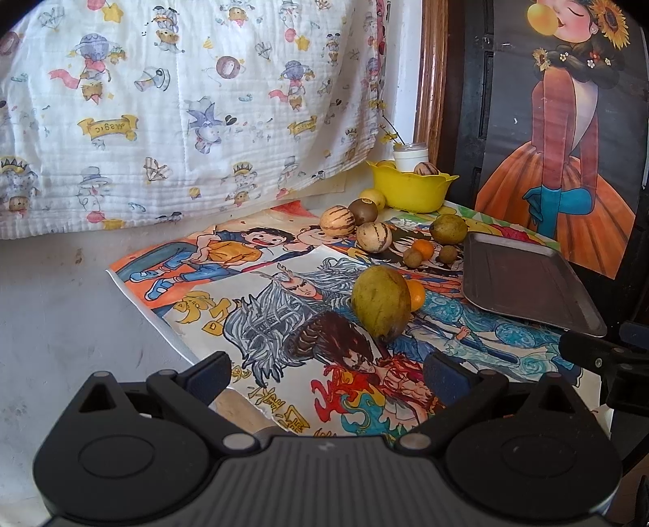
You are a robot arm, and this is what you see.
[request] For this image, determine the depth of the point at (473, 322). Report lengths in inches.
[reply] 11.1 in
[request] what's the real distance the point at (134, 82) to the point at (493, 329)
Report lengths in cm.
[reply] 46.9 cm
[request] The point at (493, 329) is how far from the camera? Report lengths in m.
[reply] 0.268 m
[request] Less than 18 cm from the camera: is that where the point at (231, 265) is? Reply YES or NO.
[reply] NO
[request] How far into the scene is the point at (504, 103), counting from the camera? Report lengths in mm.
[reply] 713 mm
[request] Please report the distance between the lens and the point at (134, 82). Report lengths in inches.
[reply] 9.0 in
